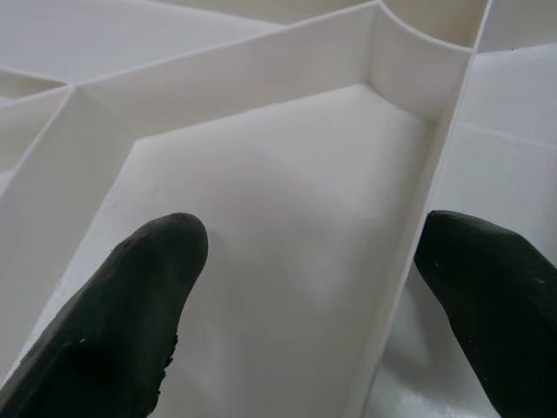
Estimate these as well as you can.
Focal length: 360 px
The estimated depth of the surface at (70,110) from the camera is 12.1 cm.
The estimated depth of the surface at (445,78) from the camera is 10.6 cm.
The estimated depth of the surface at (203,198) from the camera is 12.6 cm.
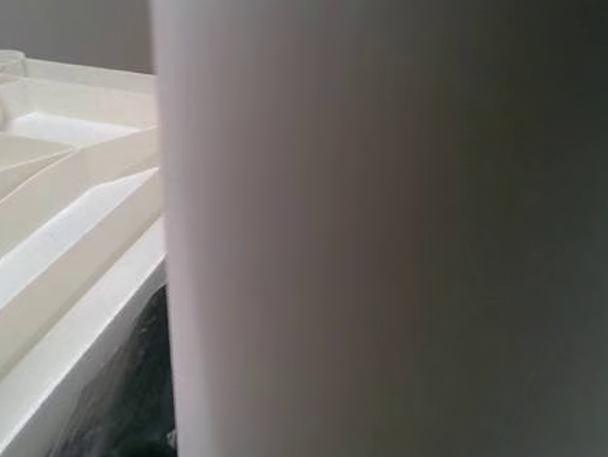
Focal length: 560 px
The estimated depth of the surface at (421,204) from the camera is 7.7 cm.
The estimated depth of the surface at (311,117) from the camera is 7.2 cm.
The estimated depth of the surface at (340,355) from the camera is 8.3 cm.
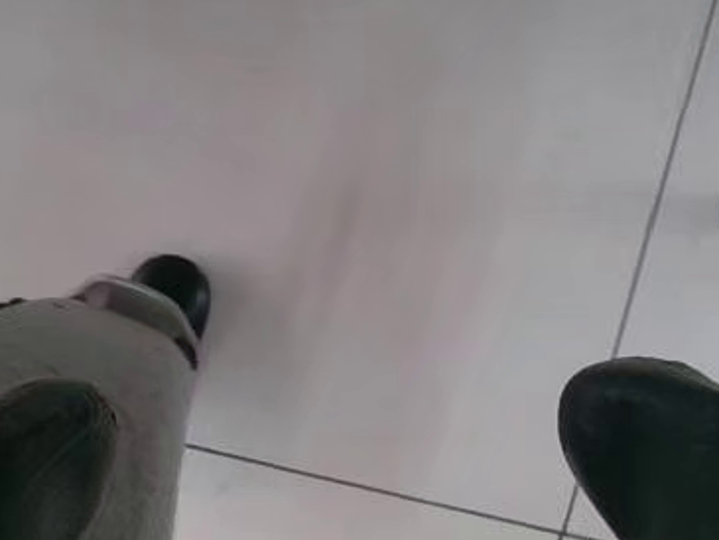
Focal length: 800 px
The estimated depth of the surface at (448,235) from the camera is 64.6 cm.
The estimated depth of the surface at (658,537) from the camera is 8.7 cm.
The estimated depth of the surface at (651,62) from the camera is 68.5 cm.
